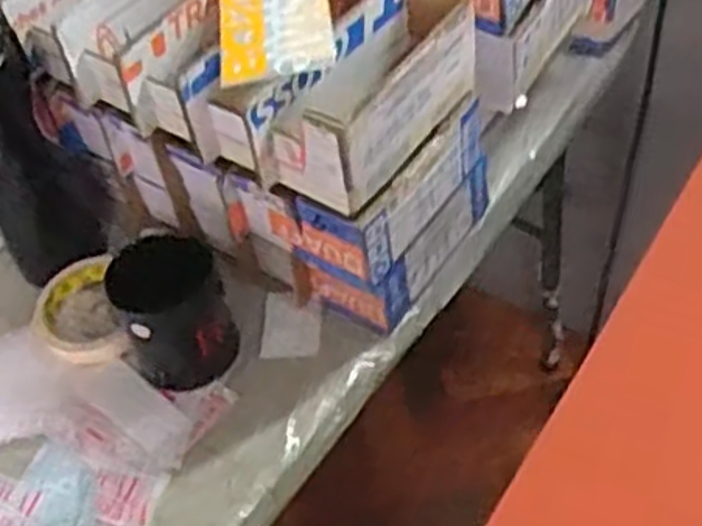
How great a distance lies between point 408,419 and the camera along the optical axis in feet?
5.221

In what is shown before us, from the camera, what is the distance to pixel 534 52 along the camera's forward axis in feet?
2.555

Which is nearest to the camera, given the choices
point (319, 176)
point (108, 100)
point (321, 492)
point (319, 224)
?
point (319, 176)

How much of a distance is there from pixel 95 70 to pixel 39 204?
0.152 m

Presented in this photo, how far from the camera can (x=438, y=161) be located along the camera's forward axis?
0.693 meters

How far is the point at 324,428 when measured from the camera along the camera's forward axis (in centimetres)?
74.1

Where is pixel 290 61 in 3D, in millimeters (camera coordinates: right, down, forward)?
(-38, -127, 607)

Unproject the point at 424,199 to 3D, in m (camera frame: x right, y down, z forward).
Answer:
(0.054, -0.046, 0.706)

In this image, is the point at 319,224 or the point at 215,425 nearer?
the point at 319,224

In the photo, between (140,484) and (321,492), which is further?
(321,492)

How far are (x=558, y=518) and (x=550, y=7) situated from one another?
1.474 feet

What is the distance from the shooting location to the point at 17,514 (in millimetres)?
730

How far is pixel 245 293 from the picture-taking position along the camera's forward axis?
0.812m

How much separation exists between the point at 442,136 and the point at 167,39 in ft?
0.672

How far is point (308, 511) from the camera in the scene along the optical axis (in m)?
1.486

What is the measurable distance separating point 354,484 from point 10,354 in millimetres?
833

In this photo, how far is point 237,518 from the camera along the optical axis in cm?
69.7

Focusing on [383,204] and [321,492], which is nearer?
[383,204]

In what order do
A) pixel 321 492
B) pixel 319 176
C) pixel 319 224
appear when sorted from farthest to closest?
1. pixel 321 492
2. pixel 319 224
3. pixel 319 176

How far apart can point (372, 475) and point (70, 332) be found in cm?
84.2

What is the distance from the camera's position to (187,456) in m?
0.729

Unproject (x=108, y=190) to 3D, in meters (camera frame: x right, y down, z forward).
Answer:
(-0.214, -0.064, 0.860)

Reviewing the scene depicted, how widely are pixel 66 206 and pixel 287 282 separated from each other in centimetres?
20.3
